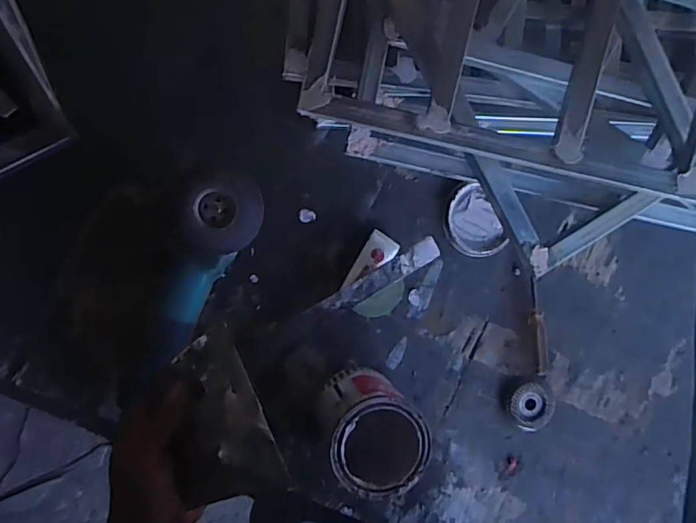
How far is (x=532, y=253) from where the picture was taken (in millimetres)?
506

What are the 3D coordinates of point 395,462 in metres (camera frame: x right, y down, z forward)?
(0.057, 0.239, 0.618)

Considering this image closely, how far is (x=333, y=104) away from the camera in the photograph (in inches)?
17.86

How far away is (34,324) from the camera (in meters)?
0.576

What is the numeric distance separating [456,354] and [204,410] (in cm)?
37.6

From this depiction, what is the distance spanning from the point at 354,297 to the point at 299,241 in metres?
0.095

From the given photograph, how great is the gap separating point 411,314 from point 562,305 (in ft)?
0.702

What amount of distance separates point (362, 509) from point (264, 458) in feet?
1.114

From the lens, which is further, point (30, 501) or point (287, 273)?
point (30, 501)

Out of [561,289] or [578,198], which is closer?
[578,198]

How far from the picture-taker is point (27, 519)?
131.4cm

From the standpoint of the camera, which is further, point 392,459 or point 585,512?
point 585,512

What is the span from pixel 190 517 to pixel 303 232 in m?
0.334

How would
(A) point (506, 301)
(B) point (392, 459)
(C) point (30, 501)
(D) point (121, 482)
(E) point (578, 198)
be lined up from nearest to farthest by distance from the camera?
(D) point (121, 482)
(E) point (578, 198)
(B) point (392, 459)
(A) point (506, 301)
(C) point (30, 501)

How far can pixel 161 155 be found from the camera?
588 mm

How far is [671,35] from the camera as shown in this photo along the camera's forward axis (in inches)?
24.72

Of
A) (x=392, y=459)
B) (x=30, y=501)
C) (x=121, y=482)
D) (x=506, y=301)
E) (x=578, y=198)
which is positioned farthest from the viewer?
(x=30, y=501)

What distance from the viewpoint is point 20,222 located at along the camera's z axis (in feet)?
1.874

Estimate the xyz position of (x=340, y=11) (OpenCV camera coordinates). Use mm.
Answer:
(-7, -214, 445)

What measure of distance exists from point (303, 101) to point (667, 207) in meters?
0.374

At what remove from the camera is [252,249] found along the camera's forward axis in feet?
2.049

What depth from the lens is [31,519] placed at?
4.322ft

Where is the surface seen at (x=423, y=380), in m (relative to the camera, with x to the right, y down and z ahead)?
(0.097, 0.152, 0.664)
